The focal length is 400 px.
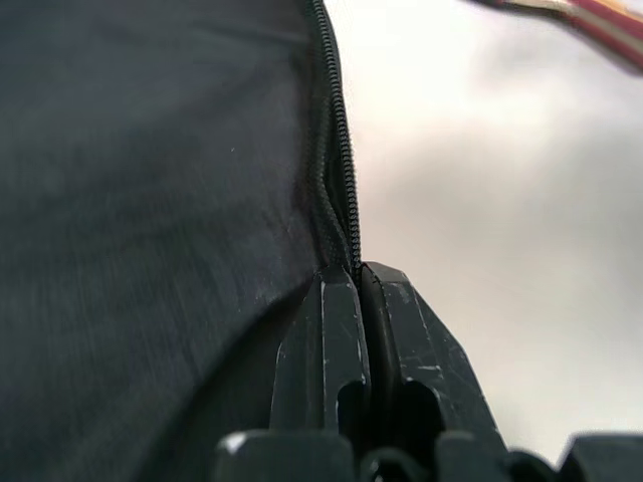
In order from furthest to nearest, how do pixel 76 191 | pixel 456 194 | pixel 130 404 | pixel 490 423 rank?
pixel 456 194, pixel 76 191, pixel 130 404, pixel 490 423

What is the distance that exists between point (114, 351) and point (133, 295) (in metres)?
0.01

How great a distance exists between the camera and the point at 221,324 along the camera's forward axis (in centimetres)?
9.7

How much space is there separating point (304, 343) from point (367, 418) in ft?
0.05

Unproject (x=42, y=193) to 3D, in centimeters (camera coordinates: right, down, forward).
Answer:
(-8.4, -1.5, 11.9)

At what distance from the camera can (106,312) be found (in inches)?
3.89

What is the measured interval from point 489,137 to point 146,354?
178mm

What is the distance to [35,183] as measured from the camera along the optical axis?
12.1cm

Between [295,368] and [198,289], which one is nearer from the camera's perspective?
[295,368]

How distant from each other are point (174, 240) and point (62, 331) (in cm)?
3.5

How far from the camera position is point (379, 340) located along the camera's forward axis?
6.9 cm

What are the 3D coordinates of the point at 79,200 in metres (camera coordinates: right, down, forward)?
(-0.072, -0.013, 0.117)

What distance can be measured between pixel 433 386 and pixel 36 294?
0.10 m

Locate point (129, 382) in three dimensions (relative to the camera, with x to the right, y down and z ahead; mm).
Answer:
(-45, 32, 91)

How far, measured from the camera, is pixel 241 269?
4.18 inches

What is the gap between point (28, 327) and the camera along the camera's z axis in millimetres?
96

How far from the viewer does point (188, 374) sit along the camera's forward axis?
0.09 m

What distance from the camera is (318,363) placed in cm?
6.3

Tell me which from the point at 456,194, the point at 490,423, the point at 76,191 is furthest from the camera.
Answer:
the point at 456,194

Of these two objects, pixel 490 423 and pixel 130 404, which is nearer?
pixel 490 423

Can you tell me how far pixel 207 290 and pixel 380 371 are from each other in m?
0.05

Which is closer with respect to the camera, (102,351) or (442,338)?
(442,338)

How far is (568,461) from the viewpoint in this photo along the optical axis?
0.168 ft
